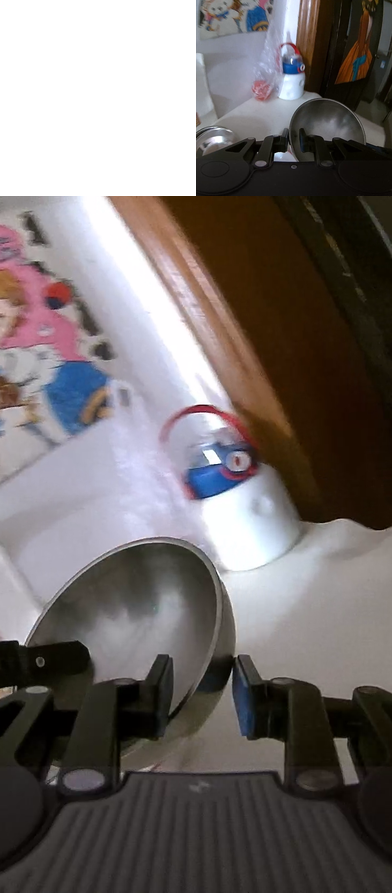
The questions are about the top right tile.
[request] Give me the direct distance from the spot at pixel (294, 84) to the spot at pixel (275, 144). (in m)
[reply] About 0.297 m
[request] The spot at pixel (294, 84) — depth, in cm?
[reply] About 37.5 cm
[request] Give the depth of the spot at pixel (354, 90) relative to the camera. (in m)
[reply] About 1.023 m
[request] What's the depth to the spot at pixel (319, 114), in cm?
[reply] About 16.4 cm
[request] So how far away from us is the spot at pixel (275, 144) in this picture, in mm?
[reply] About 91 mm
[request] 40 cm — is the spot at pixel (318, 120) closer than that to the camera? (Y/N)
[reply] Y
